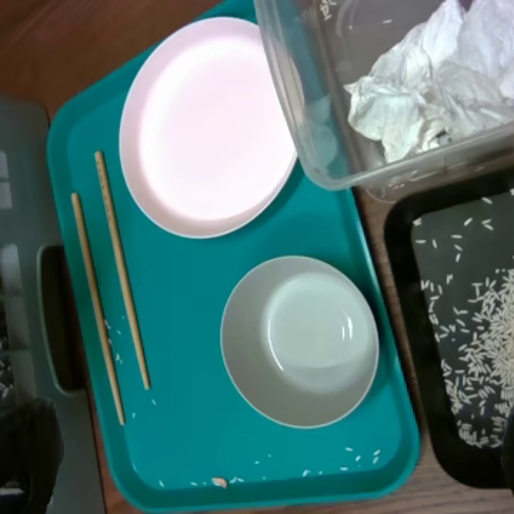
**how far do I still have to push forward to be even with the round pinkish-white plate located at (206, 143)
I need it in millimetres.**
Along the gripper's pointing direction, the round pinkish-white plate located at (206, 143) lies ahead of the fingertips by 339 mm.

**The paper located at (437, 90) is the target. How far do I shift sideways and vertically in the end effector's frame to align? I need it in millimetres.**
The sideways and vertical offset from the gripper's axis to the paper located at (437, 90) is 94 mm right and 46 mm up.

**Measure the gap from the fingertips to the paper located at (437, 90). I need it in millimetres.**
The gap between the jaw tips and the paper located at (437, 90) is about 247 mm.

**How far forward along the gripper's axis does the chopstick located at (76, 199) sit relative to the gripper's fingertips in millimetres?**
Depth-wise, along the approach, the chopstick located at (76, 199) lies in front of the fingers by 387 mm.

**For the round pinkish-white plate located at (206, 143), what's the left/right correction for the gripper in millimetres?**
Measured left/right from the fingertips, the round pinkish-white plate located at (206, 143) sits 67 mm left.

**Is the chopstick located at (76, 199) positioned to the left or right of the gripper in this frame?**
To grasp the chopstick located at (76, 199), the jaws have to slide left.

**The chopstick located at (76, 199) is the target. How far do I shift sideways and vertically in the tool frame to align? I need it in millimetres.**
The sideways and vertical offset from the gripper's axis to the chopstick located at (76, 199) is 214 mm left and 75 mm down.

